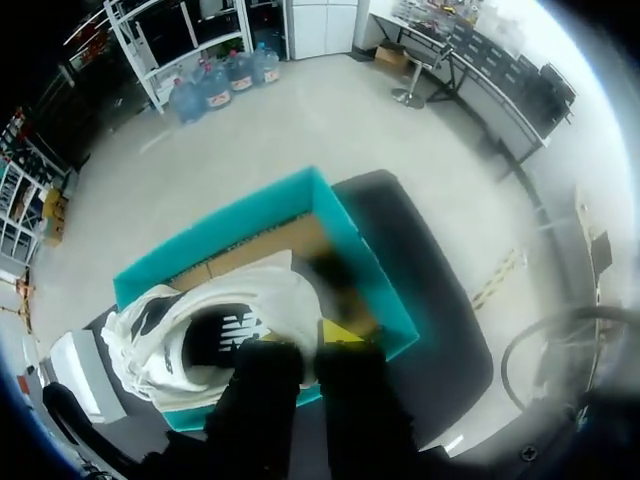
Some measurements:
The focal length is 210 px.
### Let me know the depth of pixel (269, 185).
About 0.288 m

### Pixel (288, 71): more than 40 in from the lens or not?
Yes

